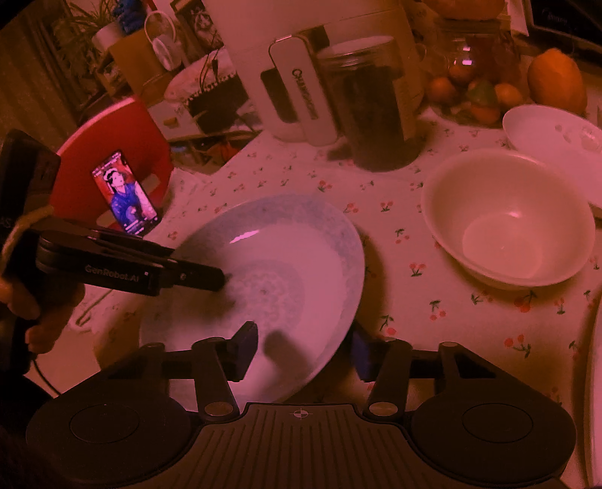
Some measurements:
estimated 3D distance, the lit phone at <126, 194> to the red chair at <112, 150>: 10.5 cm
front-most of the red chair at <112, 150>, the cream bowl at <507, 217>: the cream bowl
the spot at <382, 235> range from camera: 20.1 cm
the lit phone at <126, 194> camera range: 41.7 cm
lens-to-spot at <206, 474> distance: 3.7 cm
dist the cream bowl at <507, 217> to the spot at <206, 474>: 21.9 cm
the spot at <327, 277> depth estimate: 18.4 cm
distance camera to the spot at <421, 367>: 8.2 cm
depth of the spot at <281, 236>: 22.4 cm
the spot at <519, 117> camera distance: 19.9 cm
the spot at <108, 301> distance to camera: 27.9 cm
